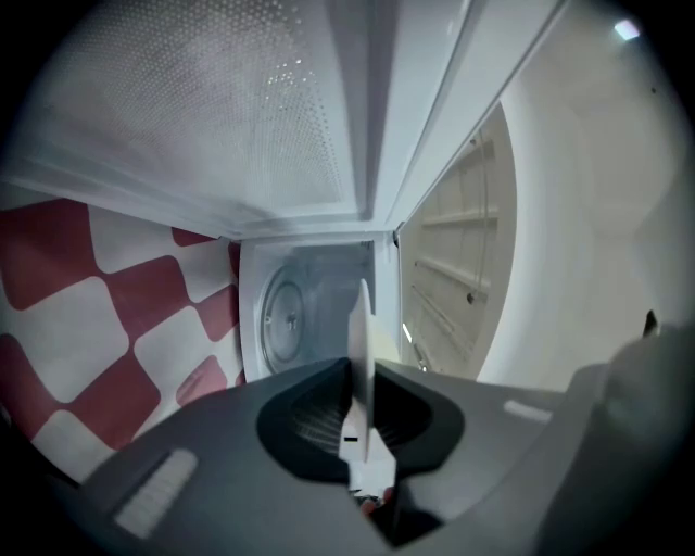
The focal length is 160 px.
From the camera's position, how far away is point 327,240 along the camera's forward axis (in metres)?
0.217

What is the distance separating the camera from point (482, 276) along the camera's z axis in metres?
2.885

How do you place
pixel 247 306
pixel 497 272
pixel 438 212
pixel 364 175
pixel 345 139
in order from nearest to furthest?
pixel 345 139 < pixel 364 175 < pixel 247 306 < pixel 497 272 < pixel 438 212

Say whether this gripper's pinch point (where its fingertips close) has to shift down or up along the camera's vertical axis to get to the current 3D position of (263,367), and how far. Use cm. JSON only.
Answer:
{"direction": "down", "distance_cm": 9.0}

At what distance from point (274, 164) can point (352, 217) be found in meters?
0.098

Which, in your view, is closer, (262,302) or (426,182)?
(426,182)

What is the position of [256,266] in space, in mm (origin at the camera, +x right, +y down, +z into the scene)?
(-140, -16, 228)

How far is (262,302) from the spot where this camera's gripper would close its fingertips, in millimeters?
196

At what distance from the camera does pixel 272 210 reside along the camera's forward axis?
0.139m

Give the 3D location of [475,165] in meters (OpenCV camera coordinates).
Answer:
(2.692, -2.403, 2.594)

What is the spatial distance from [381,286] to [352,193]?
0.445 feet

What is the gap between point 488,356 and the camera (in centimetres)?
128.2

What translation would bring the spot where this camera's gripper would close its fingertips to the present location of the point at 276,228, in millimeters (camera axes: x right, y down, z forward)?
(-98, -113, 76)

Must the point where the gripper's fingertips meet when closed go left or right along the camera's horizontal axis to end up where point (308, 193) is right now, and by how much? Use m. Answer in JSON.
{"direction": "left", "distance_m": 0.039}

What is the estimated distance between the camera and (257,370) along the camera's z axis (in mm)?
210

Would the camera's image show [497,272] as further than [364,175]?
Yes

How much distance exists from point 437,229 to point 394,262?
5.472 m

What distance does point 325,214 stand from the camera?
0.510ft

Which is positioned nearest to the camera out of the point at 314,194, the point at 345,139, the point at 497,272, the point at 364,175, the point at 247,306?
the point at 345,139

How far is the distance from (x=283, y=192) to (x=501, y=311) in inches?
71.24

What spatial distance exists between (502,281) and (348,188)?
1713 millimetres

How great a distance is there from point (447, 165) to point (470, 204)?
14.122 feet

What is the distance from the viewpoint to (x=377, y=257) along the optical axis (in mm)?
223

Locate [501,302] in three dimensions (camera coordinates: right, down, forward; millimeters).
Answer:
(1369, 228, 1160)

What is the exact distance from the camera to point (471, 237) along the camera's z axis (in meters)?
3.196

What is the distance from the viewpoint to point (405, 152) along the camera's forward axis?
0.068 m

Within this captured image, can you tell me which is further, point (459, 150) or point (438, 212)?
point (438, 212)
